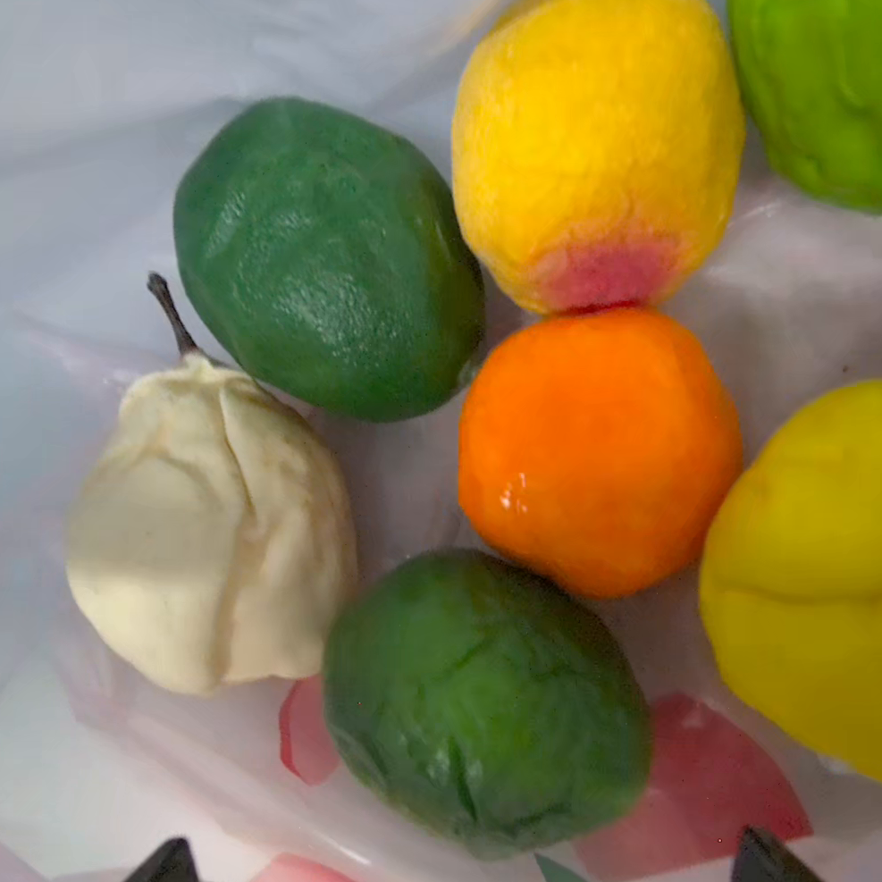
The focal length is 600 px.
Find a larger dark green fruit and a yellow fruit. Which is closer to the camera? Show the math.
Larger dark green fruit: at (331, 280), depth ≈ 13.4 cm
Yellow fruit: at (600, 123), depth ≈ 11.2 cm
Compare the depths: 11.2 < 13.4
Closer: yellow fruit
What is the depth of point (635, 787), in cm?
12.9
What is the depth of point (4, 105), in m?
0.27
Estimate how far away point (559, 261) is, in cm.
12.5
